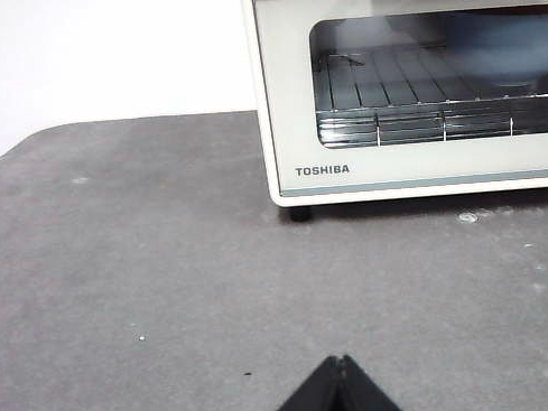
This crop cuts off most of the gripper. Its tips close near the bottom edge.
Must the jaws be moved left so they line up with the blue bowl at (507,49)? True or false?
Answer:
false
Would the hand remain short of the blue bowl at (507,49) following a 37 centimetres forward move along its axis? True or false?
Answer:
false
